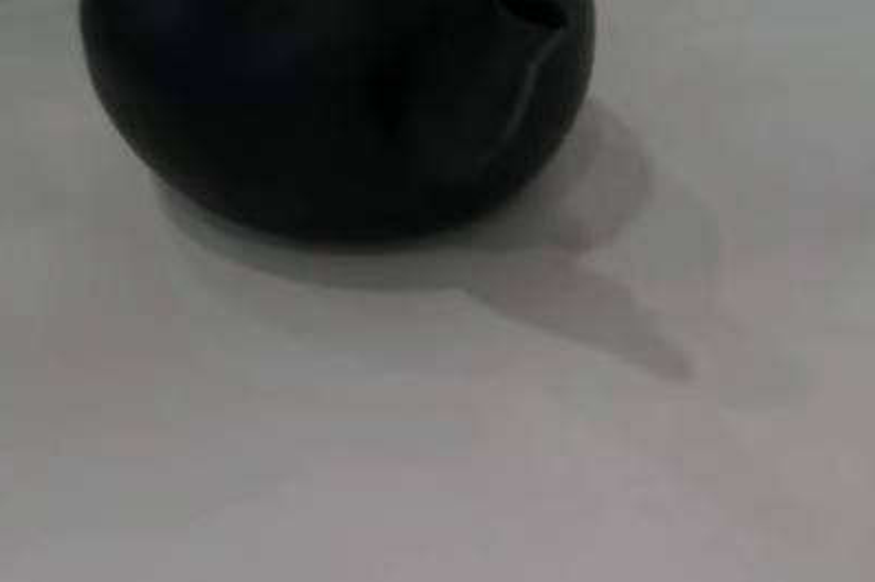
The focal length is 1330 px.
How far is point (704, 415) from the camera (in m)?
0.300
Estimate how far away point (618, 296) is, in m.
0.335
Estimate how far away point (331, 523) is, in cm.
26.8
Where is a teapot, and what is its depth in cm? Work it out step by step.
Pixel: (336, 47)
Edges: (87, 51), (593, 51)
Size in pixels = 593 - 87 = 506 px
True size ≈ 12.4 cm
Depth = focal length × true size / size in pixels = 1330 × 12.4 / 506 = 32.6 cm
